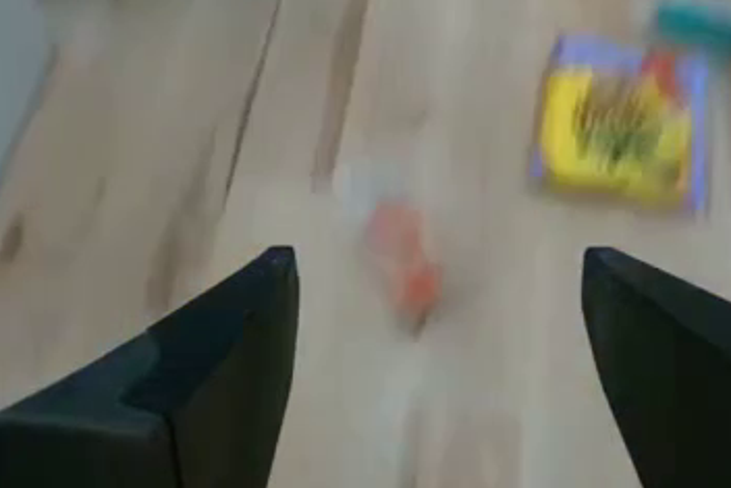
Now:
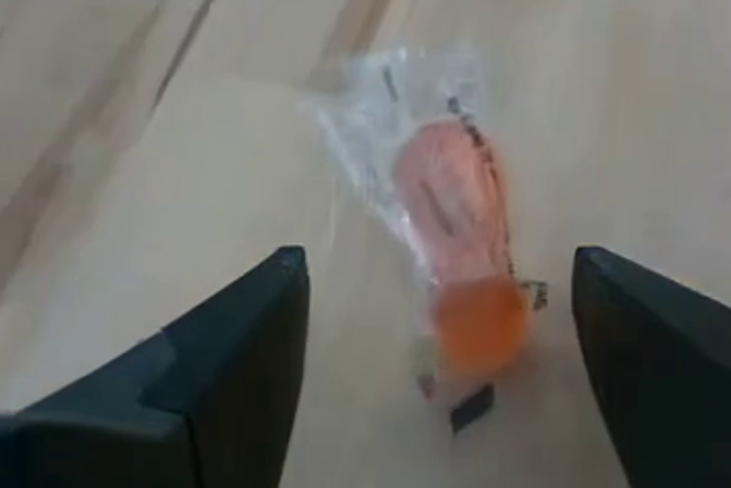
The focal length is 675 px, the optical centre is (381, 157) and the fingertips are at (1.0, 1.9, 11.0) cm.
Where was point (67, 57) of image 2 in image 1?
[161, 174]
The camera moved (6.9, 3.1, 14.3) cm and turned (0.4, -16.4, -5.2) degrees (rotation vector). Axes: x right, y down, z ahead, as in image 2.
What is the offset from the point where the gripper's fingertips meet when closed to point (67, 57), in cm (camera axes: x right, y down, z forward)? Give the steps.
Match in image 1: (161, 174)
Lens distortion: small
With the camera's turn undone = (161, 174) rotated by (-0.4, 16.4, 5.2) degrees = (360, 167)
Parallax in x = 360 - 67 = 293 px
Pixels from centre = 360 - 381 = -21 px
Depth = (focal length × move right - pixels from centre × move ahead) / parallax = (675 × 6.9 - (-21) × 14.3) / 293 = (4657.5 - (-300.3)) / 293 = 4957.8 / 293 = 16.9 cm
Right of the camera = (x - centre x) × depth / focal length = (67 - 381) × 16.9 / 675 = -7.9 cm
Down from the camera = (y - centre y) × depth / focal length = (57 - 157) × 16.9 / 675 = -2.5 cm
From the fingertips = (right, down, depth) - fingertips = (-7.9, -2.5, 16.9) - (1.0, 1.9, 11.0) = (-8.9, -4.4, 5.9) cm
Between the fingers? no
